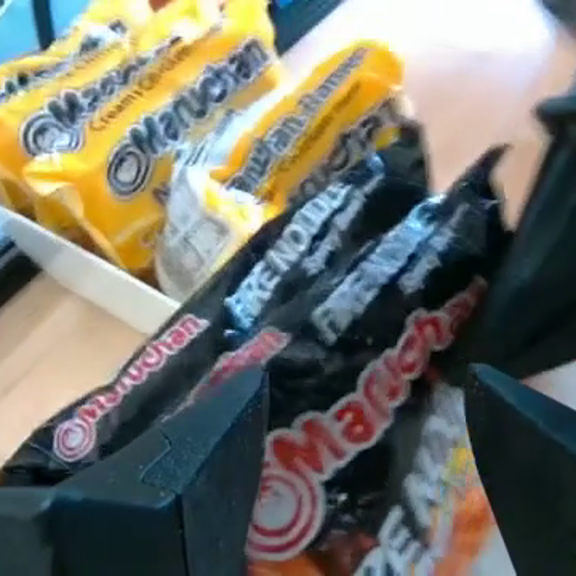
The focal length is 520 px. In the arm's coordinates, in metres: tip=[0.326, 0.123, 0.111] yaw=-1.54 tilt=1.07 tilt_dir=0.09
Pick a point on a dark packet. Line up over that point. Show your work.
Dark packet: pixel (344, 320)
Where the gripper would land: (367, 419)
Gap right in the picture ~ -0.003 m
Gap up in the picture ~ 0.018 m
Picture right, in the arm's axes = (cos(yaw), sin(yaw)) = (cos(-1.54), sin(-1.54)) = (0.031, -1.000)
Picture up, in the arm's axes = (-sin(yaw), cos(yaw)) = (1.000, 0.031)
Move = gap right * picture right + gap up * picture up = -0.003 * (0.031, -1.000) + 0.018 * (1.000, 0.031) = (0.018, 0.004) m
Target = tip + move = (0.326, 0.123) + (0.018, 0.004) = (0.344, 0.127) m
Distance to move = sqrt(0.018**2 + 0.004**2) = 0.018 m
Lined up before moving (within 0.02 m)? 0.018 < 0.02, so yes
